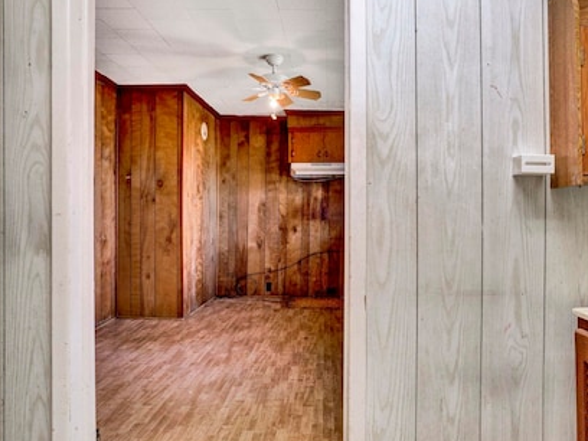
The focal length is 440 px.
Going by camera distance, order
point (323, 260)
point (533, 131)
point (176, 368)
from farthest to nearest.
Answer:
point (323, 260) > point (176, 368) > point (533, 131)

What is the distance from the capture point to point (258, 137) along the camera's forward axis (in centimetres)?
637

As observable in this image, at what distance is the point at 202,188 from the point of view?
18.9ft

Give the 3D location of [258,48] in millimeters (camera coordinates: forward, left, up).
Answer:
(3574, 264, 1386)

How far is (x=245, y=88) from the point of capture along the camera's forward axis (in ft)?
15.9

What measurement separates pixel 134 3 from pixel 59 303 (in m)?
2.17

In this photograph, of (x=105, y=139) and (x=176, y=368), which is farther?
(x=105, y=139)

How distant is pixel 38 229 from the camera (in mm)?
1525

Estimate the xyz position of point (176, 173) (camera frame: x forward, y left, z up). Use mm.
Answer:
(5061, 1250, 520)

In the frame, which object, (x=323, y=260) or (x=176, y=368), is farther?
(x=323, y=260)

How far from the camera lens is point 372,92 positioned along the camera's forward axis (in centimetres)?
139

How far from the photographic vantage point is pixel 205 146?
5821mm

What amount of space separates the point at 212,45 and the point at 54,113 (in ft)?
7.62

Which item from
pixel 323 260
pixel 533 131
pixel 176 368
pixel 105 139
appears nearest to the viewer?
pixel 533 131

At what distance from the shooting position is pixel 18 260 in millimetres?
1528

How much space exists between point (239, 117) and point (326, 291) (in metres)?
2.75

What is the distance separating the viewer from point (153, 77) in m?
4.60

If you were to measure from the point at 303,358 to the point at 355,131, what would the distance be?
263cm

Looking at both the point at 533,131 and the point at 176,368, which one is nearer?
the point at 533,131

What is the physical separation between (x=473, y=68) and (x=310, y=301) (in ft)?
15.8

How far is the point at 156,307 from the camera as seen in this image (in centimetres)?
507

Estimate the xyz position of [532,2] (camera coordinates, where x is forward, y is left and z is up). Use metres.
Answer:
(1.35, -0.80, 0.73)

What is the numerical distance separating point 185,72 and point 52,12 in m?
3.00
